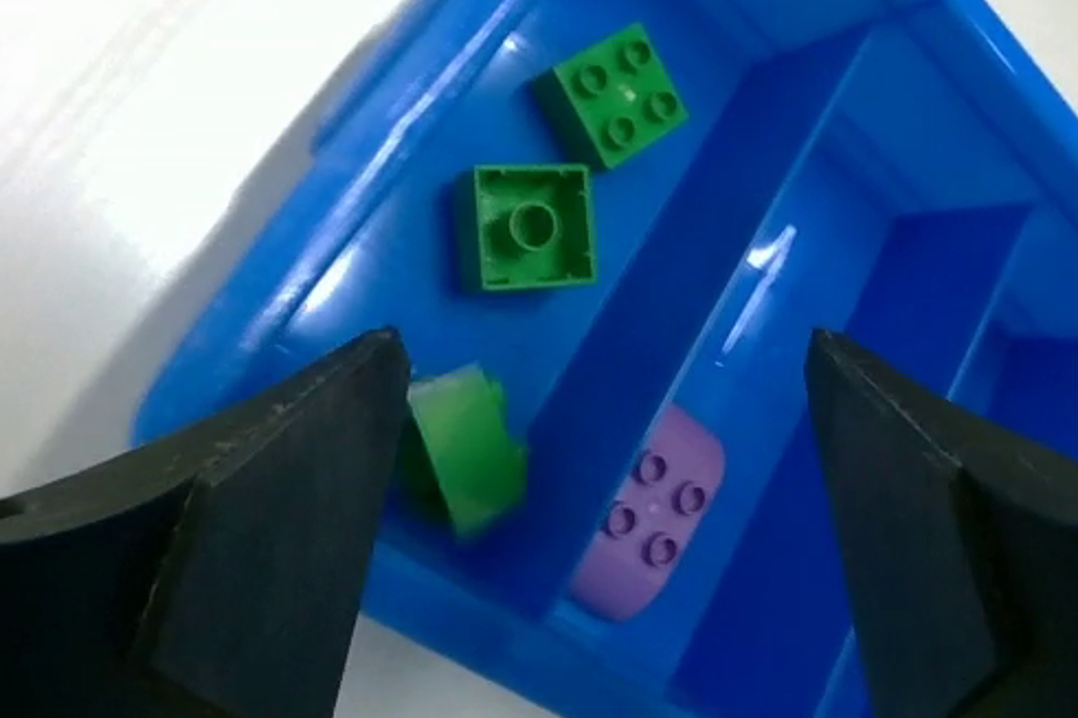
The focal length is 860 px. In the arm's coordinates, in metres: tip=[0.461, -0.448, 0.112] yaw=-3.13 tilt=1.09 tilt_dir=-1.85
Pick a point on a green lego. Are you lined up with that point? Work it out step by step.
Green lego: at (611, 99)
Where the gripper would land if it went straight down: (450, 354)
Error right in the picture ≈ 0.037 m
Error up in the picture ≈ 0.069 m
Picture right, in the arm's axes = (cos(yaw), sin(yaw)) = (cos(-3.13), sin(-3.13)) = (-1.000, -0.012)
Picture up, in the arm's axes = (-sin(yaw), cos(yaw)) = (0.012, -1.000)
Move = error right × picture right + error up × picture up = 0.037 × (-1.000, -0.012) + 0.069 × (0.012, -1.000) = (-0.036, -0.069) m
Goal = tip + move = (0.461, -0.448) + (-0.036, -0.069) = (0.425, -0.517) m
Length of the move = √((-0.036)² + (-0.069)²) = 0.078 m
Lined up (within 0.02 m)? 0.078 ≥ 0.02, so no
